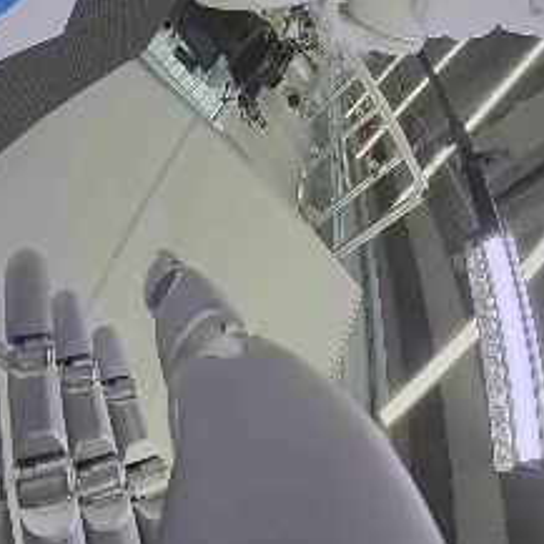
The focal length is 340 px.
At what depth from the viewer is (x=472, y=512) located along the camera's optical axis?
1.626 metres

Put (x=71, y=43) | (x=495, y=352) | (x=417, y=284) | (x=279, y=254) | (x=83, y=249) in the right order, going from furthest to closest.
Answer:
(x=417, y=284) → (x=279, y=254) → (x=83, y=249) → (x=495, y=352) → (x=71, y=43)

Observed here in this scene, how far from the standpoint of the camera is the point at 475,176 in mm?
697

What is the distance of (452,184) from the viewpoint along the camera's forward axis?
326.8 cm

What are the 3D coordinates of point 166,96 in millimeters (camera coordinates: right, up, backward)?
(-385, 570, -1272)

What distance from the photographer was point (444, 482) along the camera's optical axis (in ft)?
6.098

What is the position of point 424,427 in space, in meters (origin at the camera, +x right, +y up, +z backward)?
(1.120, -0.817, -2.204)

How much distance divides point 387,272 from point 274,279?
7.256ft

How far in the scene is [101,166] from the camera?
112.8 centimetres

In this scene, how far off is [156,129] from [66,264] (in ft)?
1.759

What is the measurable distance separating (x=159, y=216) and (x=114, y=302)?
0.309 m

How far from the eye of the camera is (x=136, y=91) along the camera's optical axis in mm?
1218

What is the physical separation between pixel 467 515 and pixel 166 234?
6.668ft

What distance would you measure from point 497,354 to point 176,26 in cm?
190.6

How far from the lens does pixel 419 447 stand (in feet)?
6.991

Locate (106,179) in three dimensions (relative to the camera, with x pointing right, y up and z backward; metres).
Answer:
(-0.572, 0.293, -1.133)

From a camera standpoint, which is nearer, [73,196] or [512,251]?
[512,251]

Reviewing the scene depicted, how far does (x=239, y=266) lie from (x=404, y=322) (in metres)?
2.042

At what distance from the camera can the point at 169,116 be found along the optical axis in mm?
1276

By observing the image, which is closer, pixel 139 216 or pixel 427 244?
pixel 139 216

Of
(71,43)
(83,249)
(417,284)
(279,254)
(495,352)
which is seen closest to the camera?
(71,43)

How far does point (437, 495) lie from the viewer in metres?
1.831
